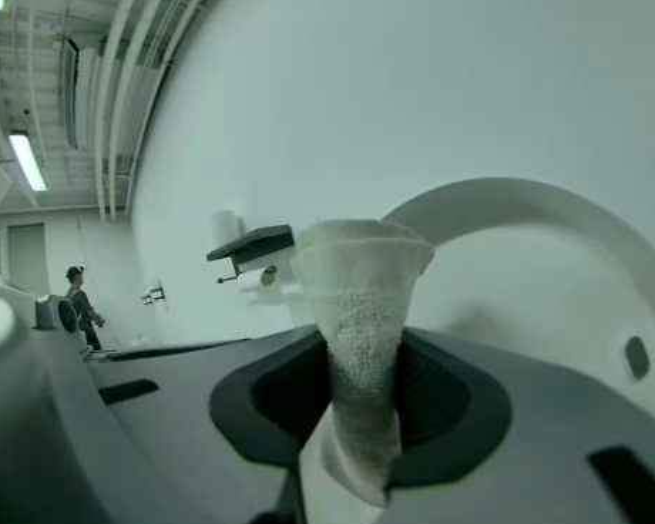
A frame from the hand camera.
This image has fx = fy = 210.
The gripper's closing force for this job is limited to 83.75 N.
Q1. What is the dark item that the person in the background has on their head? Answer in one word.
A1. Cap

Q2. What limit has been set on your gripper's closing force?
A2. My gripper's closing force is limited to 83.75 N.

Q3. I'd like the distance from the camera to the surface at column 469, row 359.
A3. 65 mm.

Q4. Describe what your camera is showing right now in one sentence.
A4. A pale, fuzzy cloth hangs bunched up between dark gripper fingers in front of a white toilet and wall, with a person standing in the background at the left.

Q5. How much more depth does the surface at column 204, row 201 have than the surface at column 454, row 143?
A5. 510 mm.

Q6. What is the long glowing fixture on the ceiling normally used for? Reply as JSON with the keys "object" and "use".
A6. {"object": "ceiling light", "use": "lighting up the room"}

